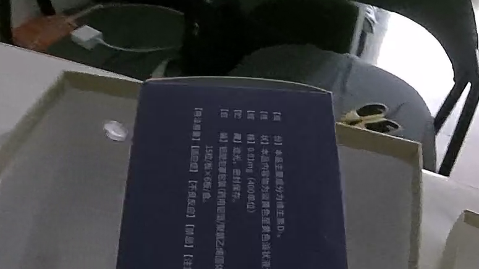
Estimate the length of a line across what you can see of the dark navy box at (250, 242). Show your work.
Physical span ≈ 5.4 cm
Edge pixels: (120, 242), (345, 242)
Apparent span = 345 - 120 = 225 px
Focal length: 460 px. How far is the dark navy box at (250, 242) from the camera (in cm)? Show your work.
Depth = focal length * physical span / apparent span = 460 * 5.4 / 225 = 11.0 cm
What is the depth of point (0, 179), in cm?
25.1
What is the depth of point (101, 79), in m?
0.293
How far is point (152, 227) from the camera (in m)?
0.108
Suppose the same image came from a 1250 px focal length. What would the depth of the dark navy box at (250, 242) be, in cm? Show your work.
Depth = focal length * physical span / apparent span = 1250 * 5.4 / 225 = 30.0 cm
